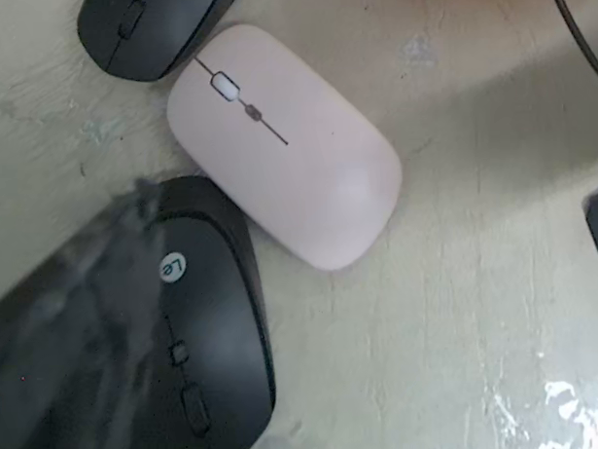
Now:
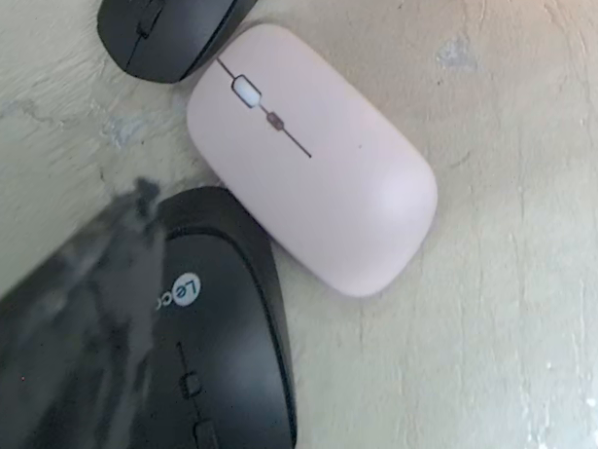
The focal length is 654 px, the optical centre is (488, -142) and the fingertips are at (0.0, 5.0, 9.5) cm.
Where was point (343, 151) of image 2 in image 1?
[317, 139]
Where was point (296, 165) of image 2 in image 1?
[273, 152]
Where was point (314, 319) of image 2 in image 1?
[289, 294]
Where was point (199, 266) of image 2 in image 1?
[184, 246]
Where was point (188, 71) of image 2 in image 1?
[167, 70]
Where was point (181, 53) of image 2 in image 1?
[160, 53]
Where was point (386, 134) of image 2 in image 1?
[356, 123]
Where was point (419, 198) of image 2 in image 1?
[386, 179]
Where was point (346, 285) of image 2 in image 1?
[320, 261]
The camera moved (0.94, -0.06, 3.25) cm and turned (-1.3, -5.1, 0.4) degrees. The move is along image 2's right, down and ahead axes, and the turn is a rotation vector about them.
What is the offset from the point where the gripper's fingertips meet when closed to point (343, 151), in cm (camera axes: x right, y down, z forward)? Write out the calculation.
Same point in image 1: (317, 139)
Lens distortion: small
Corrected for the turn = (317, 139) rotated by (1.3, 5.1, -0.4) degrees = (381, 117)
Shift in x = 381 - 343 = 38 px
Pixels from centre = 381 - 488 = -107 px
Depth = (focal length · move right - pixels from centre · move ahead) / shift = (654 · 0.94 - (-107) · 3.25) / 38 = (614.76 - (-347.75)) / 38 = 962.51 / 38 = 25.3 cm
Right of the camera ≈ -5.6 cm
Down from the camera ≈ 10.6 cm
Offset = (right, down, depth) - fingertips = (-5.6, 10.6, 25.3) - (0.0, 5.0, 9.5) = (-5.6, 5.6, 15.8) cm
Would closing now pinch that exact spot? no
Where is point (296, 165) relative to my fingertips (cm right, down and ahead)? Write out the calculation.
Same point in image 1: (273, 152)
Lens distortion: small
Corrected for the turn = (273, 152) rotated by (1.3, 5.1, -0.4) degrees = (339, 129)
Shift in x = 339 - 296 = 43 px
Pixels from centre = 339 - 488 = -149 px
Depth = (focal length · move right - pixels from centre · move ahead) / shift = (654 · 0.94 - (-149) · 3.25) / 43 = (614.76 - (-484.25)) / 43 = 1099.01 / 43 = 25.6 cm
Right of the camera ≈ -7.5 cm
Down from the camera ≈ 11.3 cm
Offset = (right, down, depth) - fingertips = (-7.5, 11.3, 25.6) - (0.0, 5.0, 9.5) = (-7.5, 6.3, 16.1) cm
Would closing now pinch that exact spot? no
